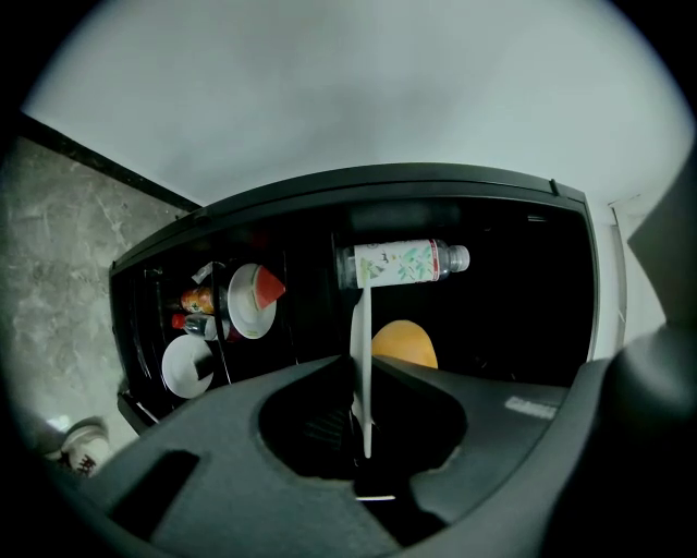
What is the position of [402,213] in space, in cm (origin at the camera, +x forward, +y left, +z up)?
(14.9, -4.8, 6.3)

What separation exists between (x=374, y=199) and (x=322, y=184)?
0.044 meters

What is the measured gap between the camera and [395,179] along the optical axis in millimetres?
119

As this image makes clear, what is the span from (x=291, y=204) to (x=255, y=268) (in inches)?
9.06

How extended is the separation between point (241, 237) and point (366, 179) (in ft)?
0.488

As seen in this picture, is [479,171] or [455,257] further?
[455,257]

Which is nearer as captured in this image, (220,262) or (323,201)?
(323,201)

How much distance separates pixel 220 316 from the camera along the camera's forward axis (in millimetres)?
228

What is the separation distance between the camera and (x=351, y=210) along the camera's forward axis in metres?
0.137

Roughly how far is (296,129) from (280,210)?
31.8cm

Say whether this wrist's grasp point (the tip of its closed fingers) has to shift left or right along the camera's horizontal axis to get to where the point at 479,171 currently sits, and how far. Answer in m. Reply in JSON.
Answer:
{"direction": "right", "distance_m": 0.108}

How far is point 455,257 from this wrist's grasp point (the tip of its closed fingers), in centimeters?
19.9

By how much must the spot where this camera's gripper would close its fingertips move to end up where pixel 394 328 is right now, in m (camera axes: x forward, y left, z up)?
(0.028, -0.029, 0.009)

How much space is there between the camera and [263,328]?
31.1 centimetres

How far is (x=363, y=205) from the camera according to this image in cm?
12.8

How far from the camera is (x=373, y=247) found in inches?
8.46

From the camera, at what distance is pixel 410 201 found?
124 mm

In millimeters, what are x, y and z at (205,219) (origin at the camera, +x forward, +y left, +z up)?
(131, 153, 61)

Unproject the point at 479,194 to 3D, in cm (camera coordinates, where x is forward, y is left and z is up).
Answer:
(11.4, -11.2, 7.3)

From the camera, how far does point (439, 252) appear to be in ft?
0.683

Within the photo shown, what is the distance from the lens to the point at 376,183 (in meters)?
0.122

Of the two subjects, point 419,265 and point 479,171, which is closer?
point 479,171

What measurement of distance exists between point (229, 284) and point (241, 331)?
8.8 centimetres

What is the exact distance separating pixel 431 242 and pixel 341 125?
1.056 feet
